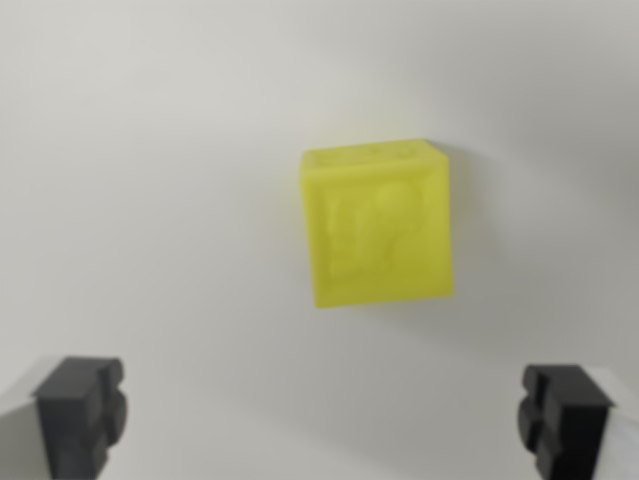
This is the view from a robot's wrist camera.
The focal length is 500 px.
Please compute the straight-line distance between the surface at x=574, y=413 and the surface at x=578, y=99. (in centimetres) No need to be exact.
17

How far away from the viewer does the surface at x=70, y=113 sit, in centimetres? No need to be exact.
23

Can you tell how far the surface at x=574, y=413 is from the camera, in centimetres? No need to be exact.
9

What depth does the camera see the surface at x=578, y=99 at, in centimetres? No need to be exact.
22

